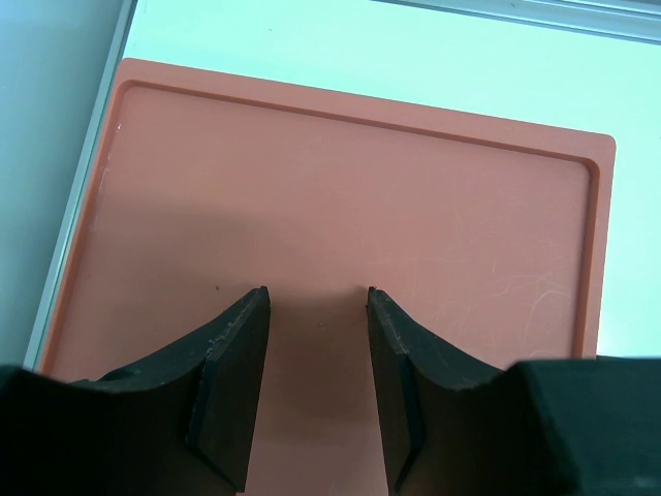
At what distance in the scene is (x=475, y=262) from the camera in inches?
6.20

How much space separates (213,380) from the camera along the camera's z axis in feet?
0.275

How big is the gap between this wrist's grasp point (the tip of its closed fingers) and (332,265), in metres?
0.014

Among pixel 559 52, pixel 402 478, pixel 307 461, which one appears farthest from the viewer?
pixel 559 52

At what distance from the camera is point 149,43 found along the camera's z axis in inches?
11.49

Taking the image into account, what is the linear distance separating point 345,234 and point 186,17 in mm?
244

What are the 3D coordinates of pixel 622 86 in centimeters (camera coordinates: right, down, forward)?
(22.4, -12.6, 31.1)

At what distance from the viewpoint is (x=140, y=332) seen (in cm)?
14.8

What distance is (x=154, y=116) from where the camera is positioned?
153mm

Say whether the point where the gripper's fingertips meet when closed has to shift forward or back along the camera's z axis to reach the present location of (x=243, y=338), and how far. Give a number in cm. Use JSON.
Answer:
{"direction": "back", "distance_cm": 3.9}

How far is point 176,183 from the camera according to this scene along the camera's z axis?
151mm

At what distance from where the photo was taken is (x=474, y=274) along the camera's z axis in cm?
15.7

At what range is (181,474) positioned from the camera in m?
0.070

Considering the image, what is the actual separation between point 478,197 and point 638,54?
0.890ft

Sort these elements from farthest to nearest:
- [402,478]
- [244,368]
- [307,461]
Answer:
[307,461], [244,368], [402,478]

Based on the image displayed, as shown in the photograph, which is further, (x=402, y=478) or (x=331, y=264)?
(x=331, y=264)

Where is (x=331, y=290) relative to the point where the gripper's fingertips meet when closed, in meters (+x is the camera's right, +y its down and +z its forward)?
(0.005, -0.003, 0.003)

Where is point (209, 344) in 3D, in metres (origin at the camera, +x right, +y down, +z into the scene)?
(-0.029, 0.022, 0.093)

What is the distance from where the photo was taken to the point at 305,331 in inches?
5.94

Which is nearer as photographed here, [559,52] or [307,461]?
[307,461]

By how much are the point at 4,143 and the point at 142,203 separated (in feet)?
0.829

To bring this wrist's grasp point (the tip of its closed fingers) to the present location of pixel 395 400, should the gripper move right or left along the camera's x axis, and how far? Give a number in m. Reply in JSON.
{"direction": "right", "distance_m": 0.020}

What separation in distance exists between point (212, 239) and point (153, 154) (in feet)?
0.128

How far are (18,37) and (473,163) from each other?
37.0cm

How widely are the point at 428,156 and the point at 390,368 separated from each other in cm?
9.0

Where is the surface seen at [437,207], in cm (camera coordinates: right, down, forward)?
(4.0, -1.6, 15.6)

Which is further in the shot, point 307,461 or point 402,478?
point 307,461
